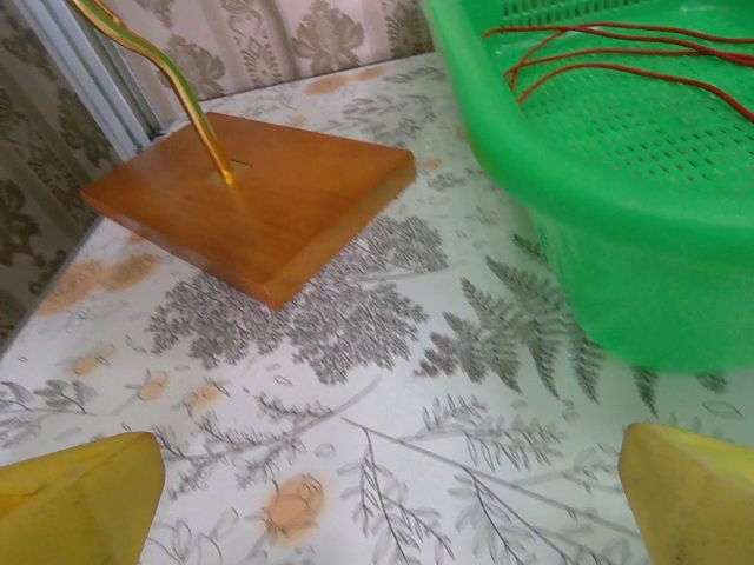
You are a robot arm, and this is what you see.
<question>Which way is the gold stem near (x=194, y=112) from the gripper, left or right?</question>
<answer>left</answer>
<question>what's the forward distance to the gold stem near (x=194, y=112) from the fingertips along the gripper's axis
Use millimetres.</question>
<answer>211 millimetres</answer>
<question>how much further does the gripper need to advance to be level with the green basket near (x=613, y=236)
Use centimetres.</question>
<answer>1.2 centimetres</answer>
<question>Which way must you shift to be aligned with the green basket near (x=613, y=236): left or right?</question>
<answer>right</answer>
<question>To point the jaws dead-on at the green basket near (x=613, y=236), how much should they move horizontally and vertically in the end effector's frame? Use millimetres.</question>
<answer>right 42 millimetres, then up 42 millimetres</answer>
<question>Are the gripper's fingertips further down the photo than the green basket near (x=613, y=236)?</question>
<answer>yes</answer>
